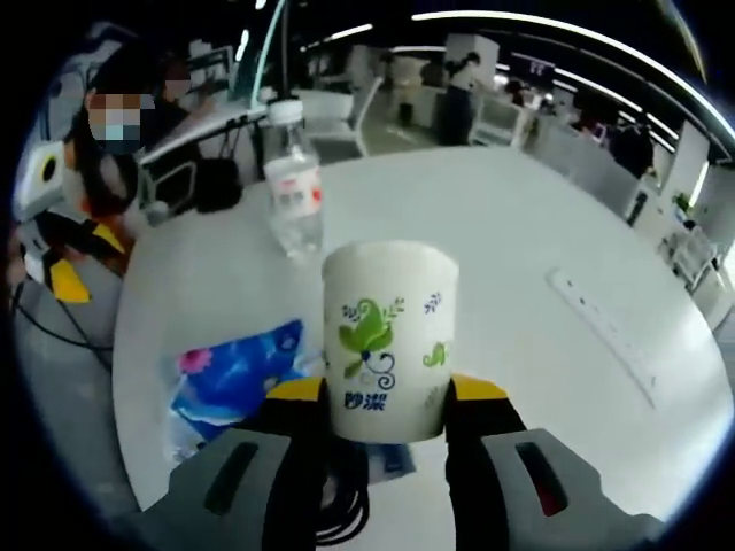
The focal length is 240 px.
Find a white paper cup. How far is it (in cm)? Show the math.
Location: (392, 289)
Edge pixels: (325, 342), (453, 342)
Size in pixels = 453 - 325 = 128 px
Real size: about 5.2 cm
Depth = focal length * real size / size in pixels = 240 * 5.2 / 128 = 9.8 cm
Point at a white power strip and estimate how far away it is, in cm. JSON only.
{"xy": [567, 287], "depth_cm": 26.1}
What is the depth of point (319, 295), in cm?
23.9
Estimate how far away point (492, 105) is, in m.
1.750
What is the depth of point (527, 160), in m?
0.664
